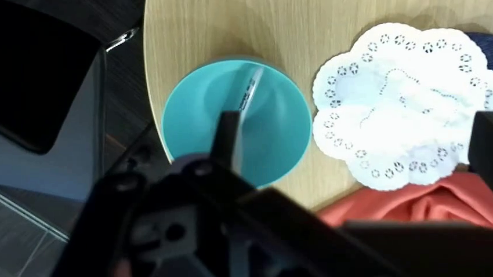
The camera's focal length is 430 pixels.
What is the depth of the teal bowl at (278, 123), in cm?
49.7
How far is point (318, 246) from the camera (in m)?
0.080
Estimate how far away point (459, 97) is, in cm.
54.1
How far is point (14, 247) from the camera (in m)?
1.483
